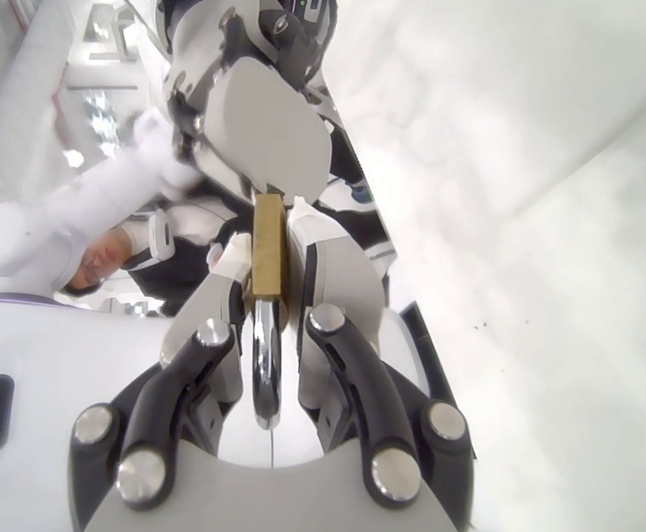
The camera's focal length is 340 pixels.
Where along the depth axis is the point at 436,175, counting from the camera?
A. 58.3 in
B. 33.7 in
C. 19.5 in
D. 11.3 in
D
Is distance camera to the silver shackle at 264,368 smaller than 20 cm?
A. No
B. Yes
B
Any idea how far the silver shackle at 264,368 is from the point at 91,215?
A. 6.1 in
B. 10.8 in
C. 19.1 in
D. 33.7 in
C
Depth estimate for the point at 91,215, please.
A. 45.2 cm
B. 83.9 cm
A
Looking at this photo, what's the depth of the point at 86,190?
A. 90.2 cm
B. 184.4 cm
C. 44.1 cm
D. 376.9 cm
C
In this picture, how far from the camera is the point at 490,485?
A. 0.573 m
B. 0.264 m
B
